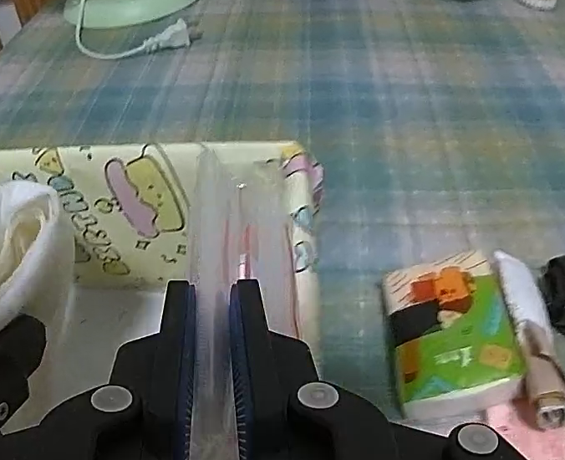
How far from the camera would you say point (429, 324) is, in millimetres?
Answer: About 221 mm
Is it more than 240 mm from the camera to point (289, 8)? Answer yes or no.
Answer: Yes
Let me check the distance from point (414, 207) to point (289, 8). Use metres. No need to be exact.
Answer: About 0.30 m
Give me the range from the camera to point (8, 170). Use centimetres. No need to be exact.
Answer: About 20 cm
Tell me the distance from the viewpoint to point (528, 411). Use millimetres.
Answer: About 202 mm
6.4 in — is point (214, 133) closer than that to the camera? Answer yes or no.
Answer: No
